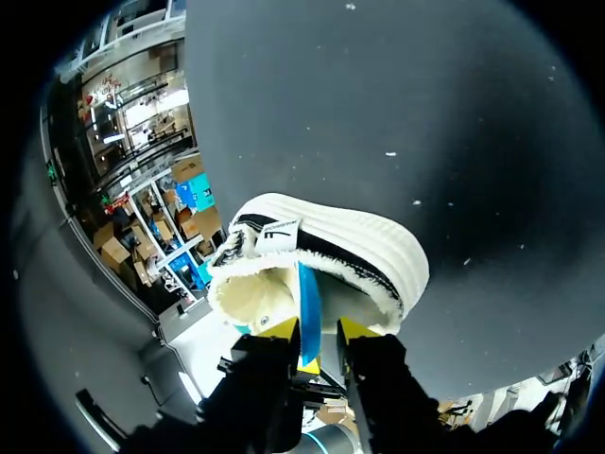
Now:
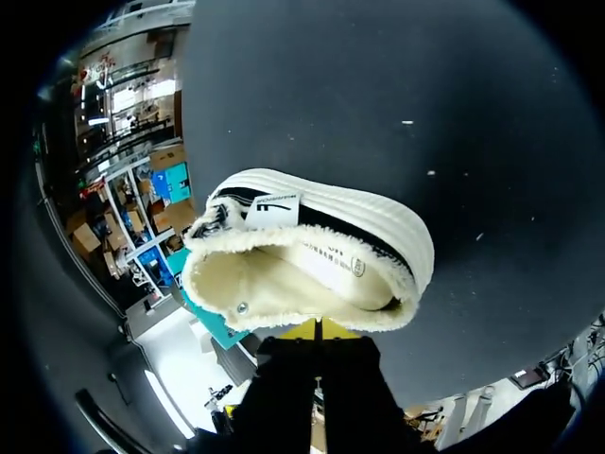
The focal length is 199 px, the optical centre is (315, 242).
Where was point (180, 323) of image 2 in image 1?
[213, 324]
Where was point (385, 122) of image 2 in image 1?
[370, 153]
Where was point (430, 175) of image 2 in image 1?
[416, 204]
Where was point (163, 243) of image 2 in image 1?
[192, 249]
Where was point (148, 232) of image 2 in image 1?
[177, 239]
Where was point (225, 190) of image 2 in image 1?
[243, 216]
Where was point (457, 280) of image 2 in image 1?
[450, 298]
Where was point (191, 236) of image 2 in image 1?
[212, 265]
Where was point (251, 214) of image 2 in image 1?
[260, 241]
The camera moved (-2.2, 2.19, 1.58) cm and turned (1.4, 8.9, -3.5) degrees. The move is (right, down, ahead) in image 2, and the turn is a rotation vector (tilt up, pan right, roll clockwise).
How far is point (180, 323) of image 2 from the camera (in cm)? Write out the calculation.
Same point in image 1: (213, 324)
Lens distortion: too large to triangulate
Depth ≈ 292.5 cm
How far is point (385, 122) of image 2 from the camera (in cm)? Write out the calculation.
Same point in image 1: (370, 153)
Lens distortion: too large to triangulate
Depth ≈ 9.6 cm
